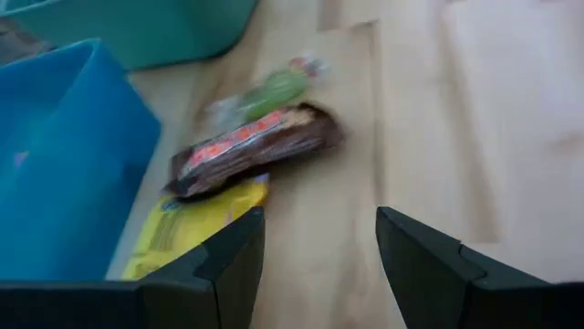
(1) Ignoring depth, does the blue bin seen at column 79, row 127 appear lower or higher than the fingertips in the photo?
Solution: Higher.
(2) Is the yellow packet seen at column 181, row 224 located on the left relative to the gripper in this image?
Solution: Yep.
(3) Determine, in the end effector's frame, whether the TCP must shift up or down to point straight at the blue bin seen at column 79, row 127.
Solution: Up.
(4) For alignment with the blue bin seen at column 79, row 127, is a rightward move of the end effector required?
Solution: Nope.
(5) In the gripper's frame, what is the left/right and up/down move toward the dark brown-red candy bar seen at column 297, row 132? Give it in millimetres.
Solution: Left 9 mm / up 21 mm.
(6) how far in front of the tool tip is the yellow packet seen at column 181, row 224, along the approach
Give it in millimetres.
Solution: 39 mm.
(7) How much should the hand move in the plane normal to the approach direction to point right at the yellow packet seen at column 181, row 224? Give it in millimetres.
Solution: Left 70 mm / down 26 mm.
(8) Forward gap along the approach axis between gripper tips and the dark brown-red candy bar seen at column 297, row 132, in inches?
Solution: 2 in.
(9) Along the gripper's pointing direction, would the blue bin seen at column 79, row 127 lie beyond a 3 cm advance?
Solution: Yep.
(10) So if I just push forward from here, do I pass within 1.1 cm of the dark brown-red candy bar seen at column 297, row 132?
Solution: Nope.
